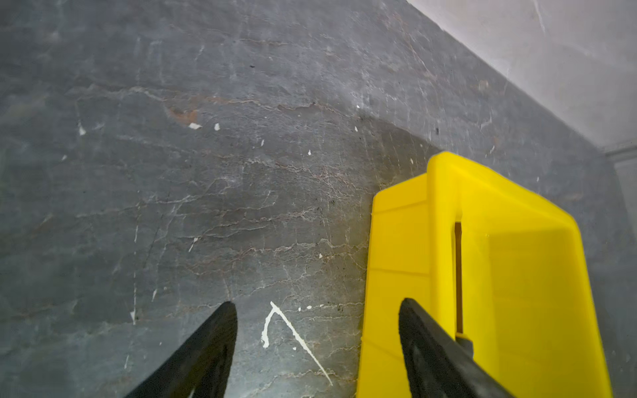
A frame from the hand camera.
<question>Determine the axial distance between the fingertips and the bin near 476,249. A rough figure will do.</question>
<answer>About 12 centimeters.</answer>
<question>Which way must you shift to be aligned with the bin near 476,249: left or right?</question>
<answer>From what I can see, right.</answer>
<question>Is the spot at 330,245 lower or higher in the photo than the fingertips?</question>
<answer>The spot at 330,245 is higher in the photo.</answer>
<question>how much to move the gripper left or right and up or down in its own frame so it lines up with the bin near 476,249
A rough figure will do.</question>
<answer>You'd move 17 centimeters to the right and 7 centimeters down.</answer>
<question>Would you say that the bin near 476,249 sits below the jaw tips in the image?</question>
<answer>No.</answer>
